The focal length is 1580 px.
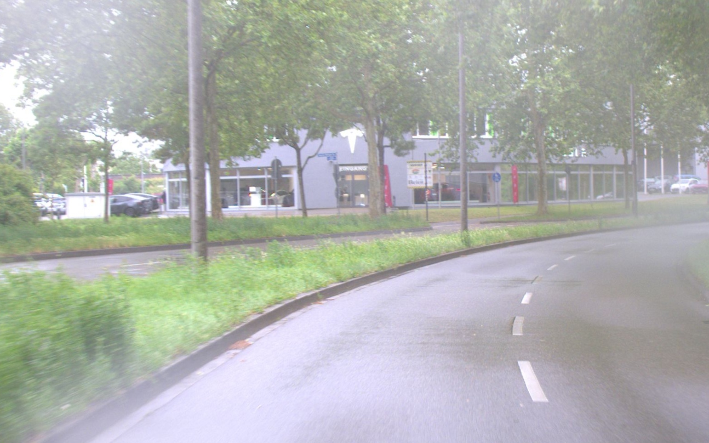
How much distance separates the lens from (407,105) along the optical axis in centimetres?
7074

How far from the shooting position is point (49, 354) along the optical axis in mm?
9926

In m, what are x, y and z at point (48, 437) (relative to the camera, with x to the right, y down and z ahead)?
(-1.77, 1.24, 9.12)

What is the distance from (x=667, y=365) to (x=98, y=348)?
6578 mm

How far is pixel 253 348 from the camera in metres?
16.5

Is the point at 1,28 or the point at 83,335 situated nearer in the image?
the point at 83,335

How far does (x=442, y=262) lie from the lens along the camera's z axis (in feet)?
126

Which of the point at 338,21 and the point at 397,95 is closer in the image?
the point at 338,21

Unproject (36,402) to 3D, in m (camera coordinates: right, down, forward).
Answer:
(-1.84, 1.04, 9.14)

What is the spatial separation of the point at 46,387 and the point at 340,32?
1723 inches

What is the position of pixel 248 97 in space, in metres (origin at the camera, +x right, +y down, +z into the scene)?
(-3.79, -4.38, 56.17)

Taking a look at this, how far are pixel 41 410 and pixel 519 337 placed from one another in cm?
1001

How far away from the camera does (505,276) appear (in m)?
33.3

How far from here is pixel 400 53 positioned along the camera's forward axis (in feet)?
215

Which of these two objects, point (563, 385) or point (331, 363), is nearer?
point (563, 385)

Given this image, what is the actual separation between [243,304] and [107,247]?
25.6m

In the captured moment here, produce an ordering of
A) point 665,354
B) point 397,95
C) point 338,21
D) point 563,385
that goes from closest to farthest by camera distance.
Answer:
point 563,385, point 665,354, point 338,21, point 397,95

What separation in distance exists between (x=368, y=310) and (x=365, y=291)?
4.98m

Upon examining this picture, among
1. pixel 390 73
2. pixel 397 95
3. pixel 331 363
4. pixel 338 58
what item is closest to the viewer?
pixel 331 363

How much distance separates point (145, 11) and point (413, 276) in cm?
1173

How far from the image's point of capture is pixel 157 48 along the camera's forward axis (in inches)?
1675

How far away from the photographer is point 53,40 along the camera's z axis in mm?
37873

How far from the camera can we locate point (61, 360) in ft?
33.3
